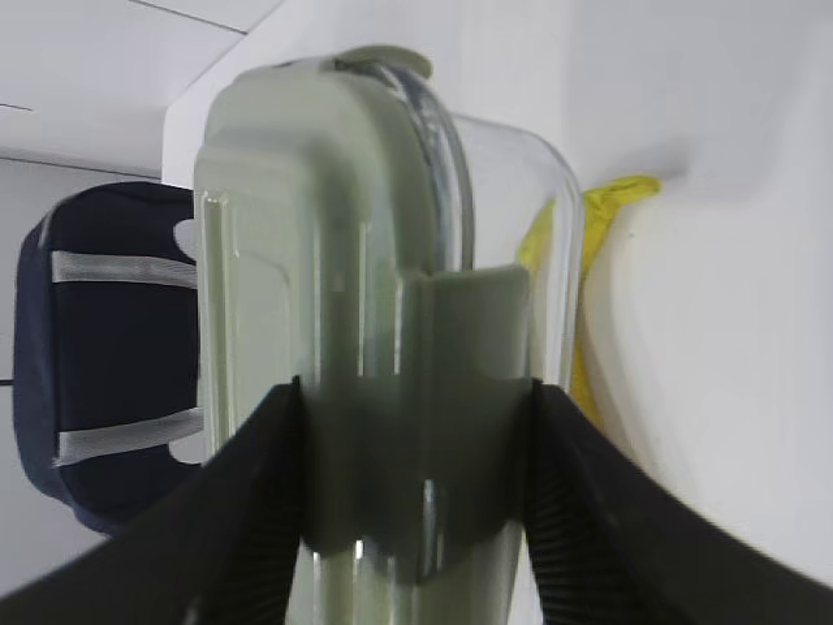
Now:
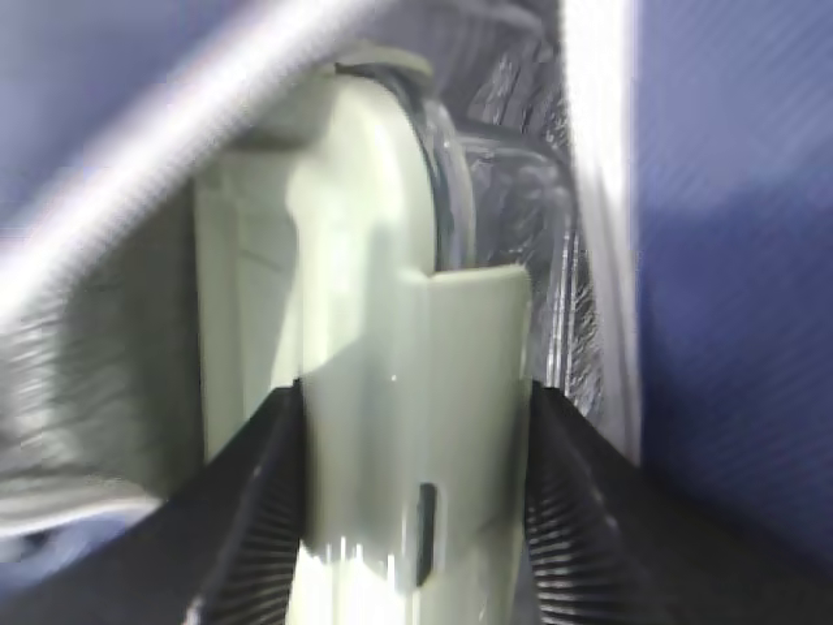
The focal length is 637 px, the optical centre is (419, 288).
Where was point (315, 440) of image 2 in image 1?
moved
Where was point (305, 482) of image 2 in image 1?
on the gripper
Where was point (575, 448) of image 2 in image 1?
on the gripper
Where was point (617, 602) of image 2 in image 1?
on the gripper
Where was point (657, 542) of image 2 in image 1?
on the gripper
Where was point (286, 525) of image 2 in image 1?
on the gripper
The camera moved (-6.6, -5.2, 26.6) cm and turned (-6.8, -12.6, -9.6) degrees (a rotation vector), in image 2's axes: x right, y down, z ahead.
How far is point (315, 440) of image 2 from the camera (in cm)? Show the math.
Same point in image 1: it moved, so can't triangulate
Depth by eye ~ 10.4 cm
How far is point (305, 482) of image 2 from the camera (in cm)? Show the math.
Same point in image 1: it moves with the camera, so can't triangulate
Depth by eye ~ 10.6 cm
